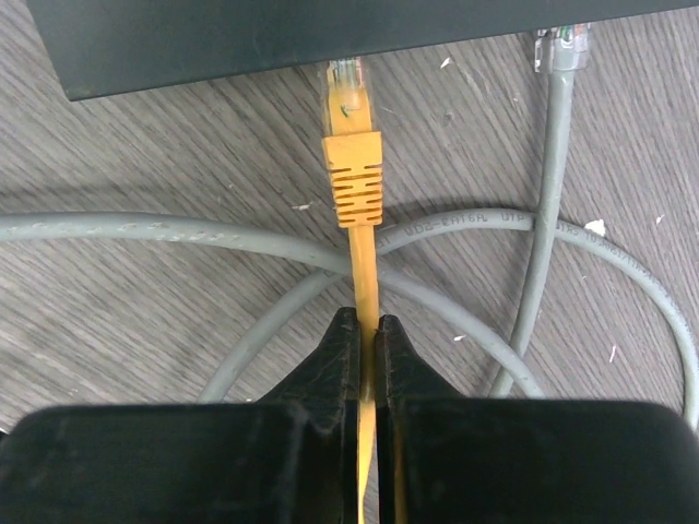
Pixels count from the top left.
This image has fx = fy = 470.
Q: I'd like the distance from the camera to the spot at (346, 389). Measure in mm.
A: 85 mm
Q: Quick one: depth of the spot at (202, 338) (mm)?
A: 151 mm
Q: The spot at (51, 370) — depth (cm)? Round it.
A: 15 cm
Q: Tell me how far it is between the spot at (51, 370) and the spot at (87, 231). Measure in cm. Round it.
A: 5 cm
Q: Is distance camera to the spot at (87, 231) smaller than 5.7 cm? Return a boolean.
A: false
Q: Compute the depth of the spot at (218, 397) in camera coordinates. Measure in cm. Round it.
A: 16 cm
